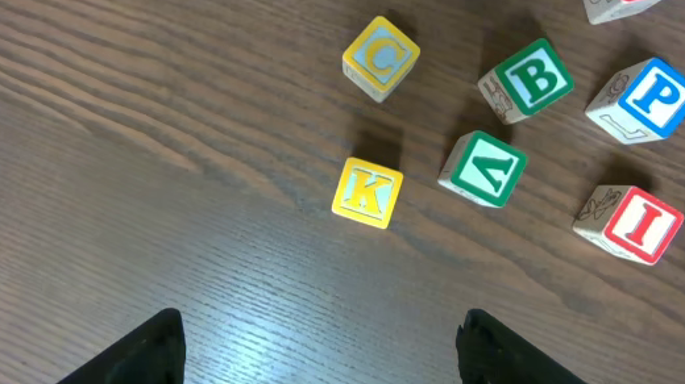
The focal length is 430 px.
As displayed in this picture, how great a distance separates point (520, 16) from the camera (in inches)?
9.70

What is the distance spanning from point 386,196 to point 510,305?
0.331 feet

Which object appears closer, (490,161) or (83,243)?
(490,161)

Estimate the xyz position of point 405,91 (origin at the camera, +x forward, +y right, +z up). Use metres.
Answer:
(0.248, 0.036, 0.058)

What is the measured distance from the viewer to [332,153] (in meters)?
0.249

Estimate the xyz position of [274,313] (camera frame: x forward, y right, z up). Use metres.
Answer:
(0.252, -0.040, -0.072)

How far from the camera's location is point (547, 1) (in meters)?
0.246

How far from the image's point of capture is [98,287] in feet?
0.830

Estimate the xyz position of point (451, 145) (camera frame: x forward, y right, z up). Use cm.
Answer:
(24.8, 6.2, 2.7)

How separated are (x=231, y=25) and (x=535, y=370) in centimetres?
24.1

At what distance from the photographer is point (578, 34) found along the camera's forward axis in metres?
0.246

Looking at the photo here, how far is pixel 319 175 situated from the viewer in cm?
25.0

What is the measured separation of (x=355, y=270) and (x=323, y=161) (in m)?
0.066

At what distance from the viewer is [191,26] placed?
0.249 meters

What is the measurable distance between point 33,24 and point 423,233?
270 millimetres

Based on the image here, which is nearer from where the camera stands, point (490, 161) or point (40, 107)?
point (490, 161)

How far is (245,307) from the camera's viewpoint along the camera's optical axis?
25.2 centimetres

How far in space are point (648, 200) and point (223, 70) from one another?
0.776 feet

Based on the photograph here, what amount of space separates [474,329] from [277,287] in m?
0.177

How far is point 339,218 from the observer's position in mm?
250
